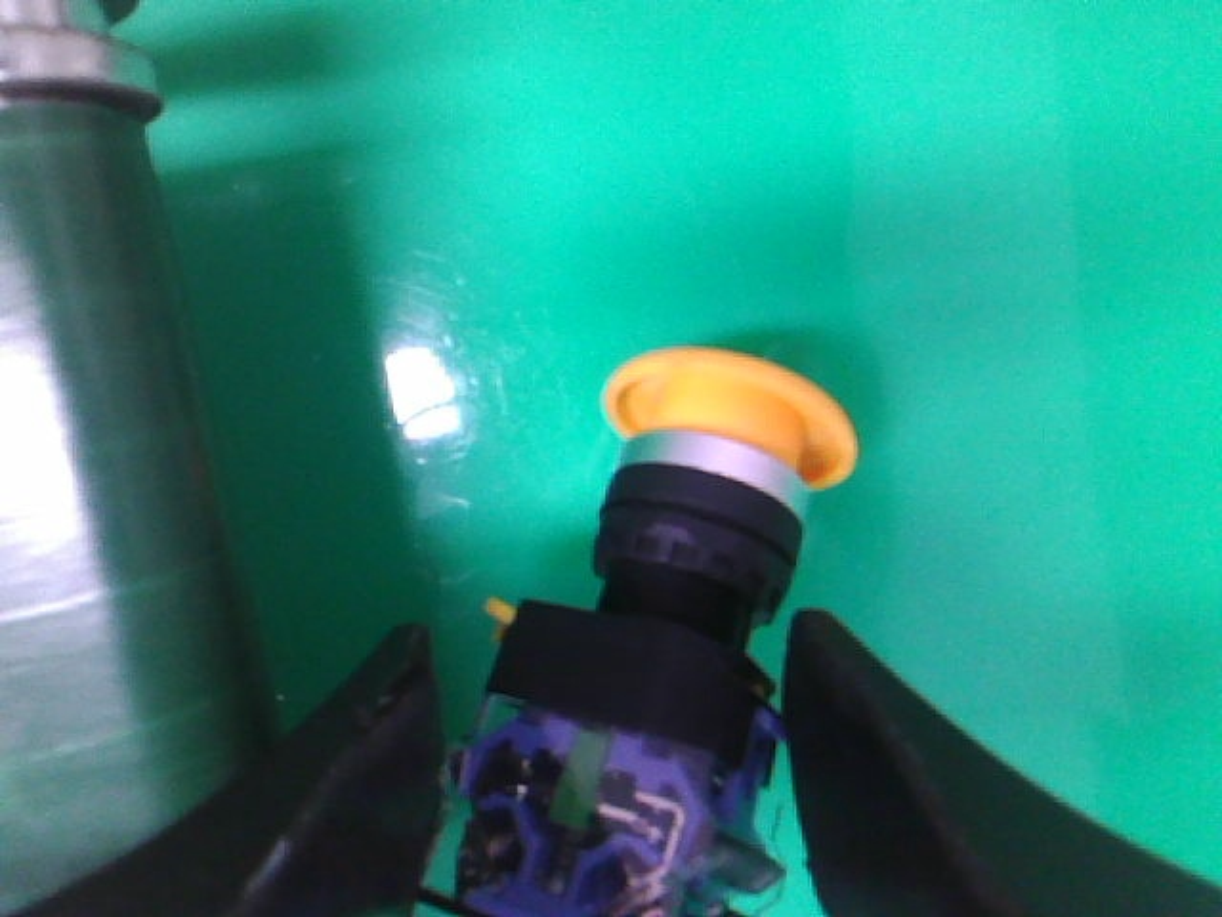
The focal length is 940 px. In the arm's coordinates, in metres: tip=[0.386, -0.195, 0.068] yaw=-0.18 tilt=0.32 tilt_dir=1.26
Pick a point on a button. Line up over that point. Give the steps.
Button: at (697, 554)
Spot straight below the gripper: (629, 694)
Offset right in the image ≈ 0.009 m
Offset up in the image ≈ 0.017 m
Image right, in the arm's axes = (cos(yaw), sin(yaw)) = (cos(-0.18), sin(-0.18)) = (0.984, -0.179)
Image up, in the arm's axes = (-sin(yaw), cos(yaw)) = (0.179, 0.984)
Move = offset right × image right + offset up × image up = 0.009 × (0.984, -0.179) + 0.017 × (0.179, 0.984) = (0.012, 0.015) m
Target = tip + move = (0.386, -0.195) + (0.012, 0.015) = (0.398, -0.180) m
Distance to move = √(0.012² + 0.015²) = 0.019 m
Already lined up (within 0.02 m)? 0.019 < 0.02, so yes
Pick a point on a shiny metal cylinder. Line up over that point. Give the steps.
Shiny metal cylinder: at (96, 480)
Spot straight below the gripper: (629, 694)
Offset right in the image ≈ -0.057 m
Offset up in the image ≈ 0.028 m
Image right, in the arm's axes = (cos(yaw), sin(yaw)) = (cos(-0.18), sin(-0.18)) = (0.984, -0.179)
Image up, in the arm's axes = (-sin(yaw), cos(yaw)) = (0.179, 0.984)
Move = offset right × image right + offset up × image up = -0.057 × (0.984, -0.179) + 0.028 × (0.179, 0.984) = (-0.051, 0.038) m
Target = tip + move = (0.386, -0.195) + (-0.051, 0.038) = (0.335, -0.157) m
Distance to move = √((-0.051)² + 0.038²) = 0.064 m
Already lined up (within 0.02 m)? 0.064 ≥ 0.02, so no
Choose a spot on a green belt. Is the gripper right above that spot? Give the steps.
Green belt: at (955, 230)
Spot straight below the gripper: (629, 694)
Offset right in the image ≈ 0.063 m
Offset up in the image ≈ 0.065 m
Image right, in the arm's axes = (cos(yaw), sin(yaw)) = (cos(-0.18), sin(-0.18)) = (0.984, -0.179)
Image up, in the arm's axes = (-sin(yaw), cos(yaw)) = (0.179, 0.984)
Move = offset right × image right + offset up × image up = 0.063 × (0.984, -0.179) + 0.065 × (0.179, 0.984) = (0.074, 0.053) m
Target = tip + move = (0.386, -0.195) + (0.074, 0.053) = (0.460, -0.142) m
Distance to move = √(0.074² + 0.053²) = 0.091 m
Lined up (within 0.02 m)? 0.091 ≥ 0.02, so no
